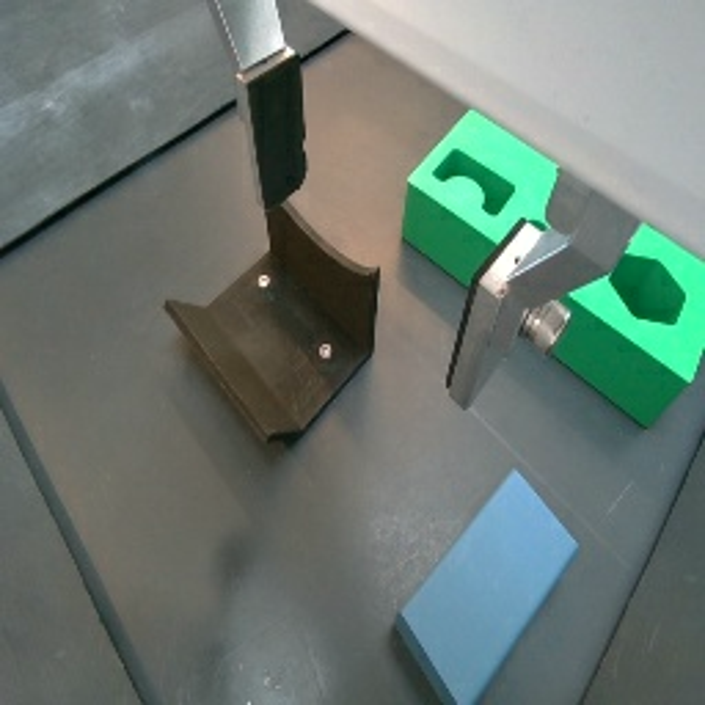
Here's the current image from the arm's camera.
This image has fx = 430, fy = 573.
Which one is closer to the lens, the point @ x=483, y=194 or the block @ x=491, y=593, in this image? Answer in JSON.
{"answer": "block"}
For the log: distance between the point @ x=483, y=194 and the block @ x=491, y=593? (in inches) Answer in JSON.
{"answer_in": 10.1}
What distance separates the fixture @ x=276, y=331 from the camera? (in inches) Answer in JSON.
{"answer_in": 13.6}
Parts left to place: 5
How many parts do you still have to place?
You have 5 parts left to place.
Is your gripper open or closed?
Your gripper is open.
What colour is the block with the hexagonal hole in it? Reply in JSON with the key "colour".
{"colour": "green"}
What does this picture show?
Your gripper's fingers are above a dark grey surface holding a dark curved holder, a green block with shaped cutouts and a blue rectangular block.
